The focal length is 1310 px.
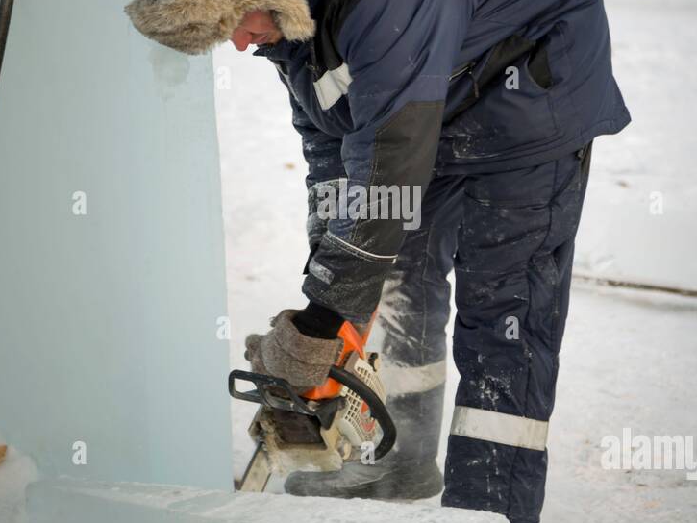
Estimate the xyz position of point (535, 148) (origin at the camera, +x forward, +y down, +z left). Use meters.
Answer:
(2.76, -0.24, -0.40)

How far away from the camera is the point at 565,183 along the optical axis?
2.83 meters

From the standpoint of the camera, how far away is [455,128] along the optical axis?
9.11 ft

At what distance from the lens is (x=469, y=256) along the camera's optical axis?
2.89 meters

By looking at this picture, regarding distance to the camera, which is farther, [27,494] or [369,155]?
[27,494]

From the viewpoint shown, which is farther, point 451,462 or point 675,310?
point 675,310

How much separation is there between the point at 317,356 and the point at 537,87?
738 millimetres

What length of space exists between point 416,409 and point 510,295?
2.02 feet

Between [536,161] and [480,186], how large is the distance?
0.47ft

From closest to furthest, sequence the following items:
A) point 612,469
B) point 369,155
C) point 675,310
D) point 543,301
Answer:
point 369,155 < point 543,301 < point 612,469 < point 675,310

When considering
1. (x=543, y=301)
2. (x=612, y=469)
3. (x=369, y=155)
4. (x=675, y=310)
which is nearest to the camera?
(x=369, y=155)

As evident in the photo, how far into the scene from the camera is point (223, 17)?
7.70 ft

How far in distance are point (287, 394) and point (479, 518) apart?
447 millimetres

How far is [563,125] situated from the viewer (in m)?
2.76

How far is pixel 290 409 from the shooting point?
254 centimetres

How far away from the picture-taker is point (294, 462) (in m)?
2.70

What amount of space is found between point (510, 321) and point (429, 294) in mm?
426

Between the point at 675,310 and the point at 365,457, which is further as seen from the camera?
the point at 675,310

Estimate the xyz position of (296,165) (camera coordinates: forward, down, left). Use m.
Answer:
(5.64, -0.41, 0.22)

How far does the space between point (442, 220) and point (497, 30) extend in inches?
22.6

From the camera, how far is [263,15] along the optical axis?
2428 mm

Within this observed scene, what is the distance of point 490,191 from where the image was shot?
111 inches

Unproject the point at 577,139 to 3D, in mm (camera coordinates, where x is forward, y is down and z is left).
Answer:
(2783, -260, -490)
